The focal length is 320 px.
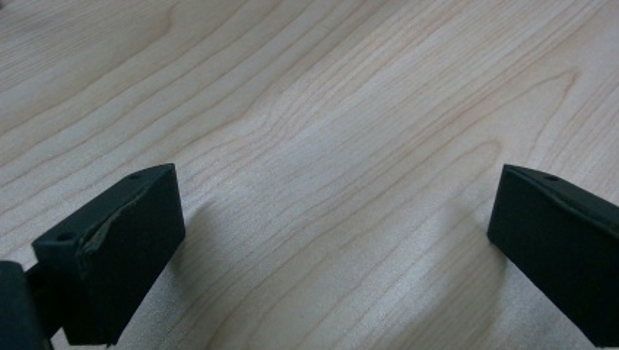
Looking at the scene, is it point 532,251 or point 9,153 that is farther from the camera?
point 9,153

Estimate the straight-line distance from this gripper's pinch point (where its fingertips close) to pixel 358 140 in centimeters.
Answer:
1.6

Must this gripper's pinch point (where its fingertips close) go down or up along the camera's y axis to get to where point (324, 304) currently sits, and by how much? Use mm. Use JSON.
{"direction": "down", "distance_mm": 35}

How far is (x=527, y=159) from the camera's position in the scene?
4.34 inches

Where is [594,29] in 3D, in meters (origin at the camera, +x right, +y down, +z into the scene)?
(0.122, -0.063, 0.135)

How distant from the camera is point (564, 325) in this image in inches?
3.49

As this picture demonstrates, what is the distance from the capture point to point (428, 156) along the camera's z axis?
0.111 metres

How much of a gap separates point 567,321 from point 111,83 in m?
0.174

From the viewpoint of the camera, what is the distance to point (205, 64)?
0.129 metres

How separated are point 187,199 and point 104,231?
0.148 ft

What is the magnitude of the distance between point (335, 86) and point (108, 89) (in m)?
0.089

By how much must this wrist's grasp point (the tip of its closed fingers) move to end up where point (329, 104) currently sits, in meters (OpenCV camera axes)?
(-0.003, -0.029, 0.009)

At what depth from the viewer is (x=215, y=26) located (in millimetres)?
137

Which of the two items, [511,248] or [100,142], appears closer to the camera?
[511,248]

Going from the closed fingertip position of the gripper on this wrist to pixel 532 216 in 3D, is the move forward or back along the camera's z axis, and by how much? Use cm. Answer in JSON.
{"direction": "back", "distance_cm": 3.8}

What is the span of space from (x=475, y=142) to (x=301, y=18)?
0.089 meters

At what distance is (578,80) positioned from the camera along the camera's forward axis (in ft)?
0.408

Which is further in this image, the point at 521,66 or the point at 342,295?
the point at 521,66

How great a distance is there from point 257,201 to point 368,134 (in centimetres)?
4.6

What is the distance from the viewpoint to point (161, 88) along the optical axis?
0.407ft

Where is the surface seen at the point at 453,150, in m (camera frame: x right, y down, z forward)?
(0.051, -0.009, 0.112)

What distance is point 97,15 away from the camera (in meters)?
0.141

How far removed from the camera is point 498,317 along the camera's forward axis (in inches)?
3.54

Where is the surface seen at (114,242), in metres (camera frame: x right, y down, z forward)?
(-0.039, 0.013, 0.063)
